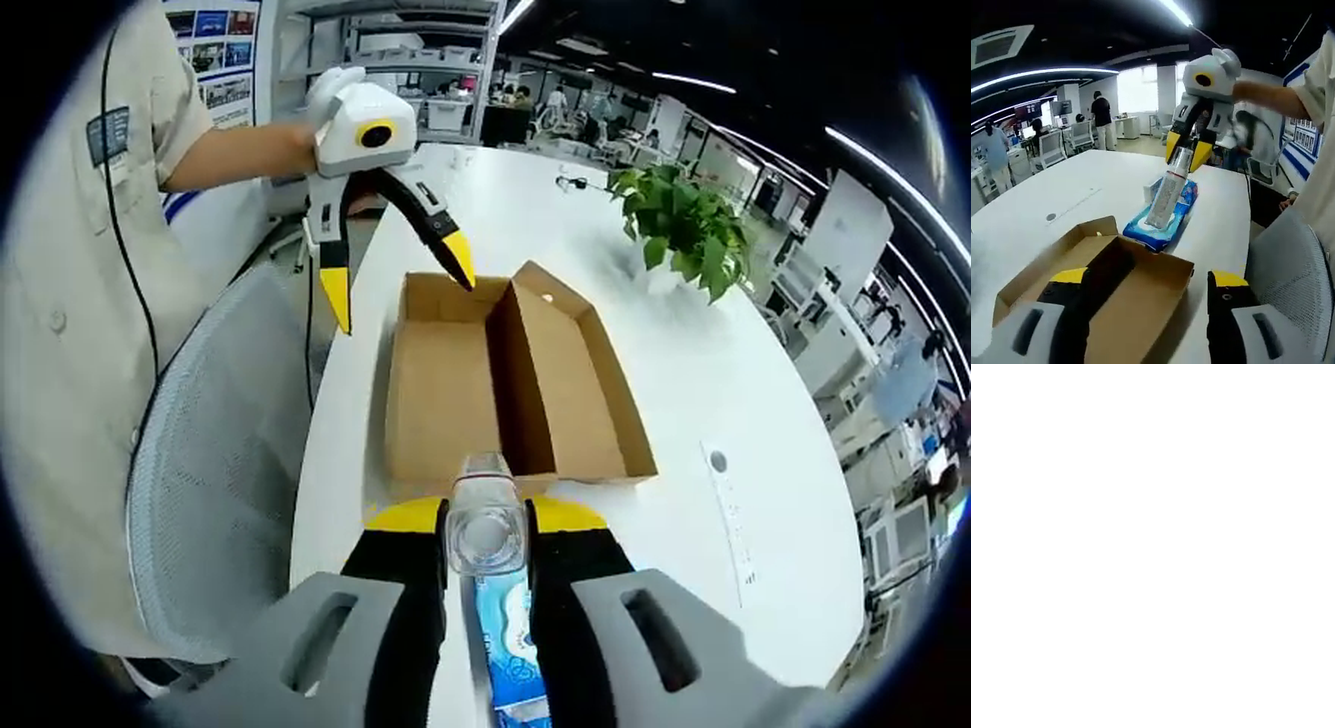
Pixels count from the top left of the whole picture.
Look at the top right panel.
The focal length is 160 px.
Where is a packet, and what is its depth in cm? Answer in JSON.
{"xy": [1159, 235], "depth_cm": 36.6}
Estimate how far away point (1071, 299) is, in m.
0.06
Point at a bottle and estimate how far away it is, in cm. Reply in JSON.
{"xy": [1170, 192], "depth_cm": 22.0}
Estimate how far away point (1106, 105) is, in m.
3.03
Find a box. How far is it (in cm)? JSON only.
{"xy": [1103, 284], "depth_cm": 27.5}
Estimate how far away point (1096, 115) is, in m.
3.04
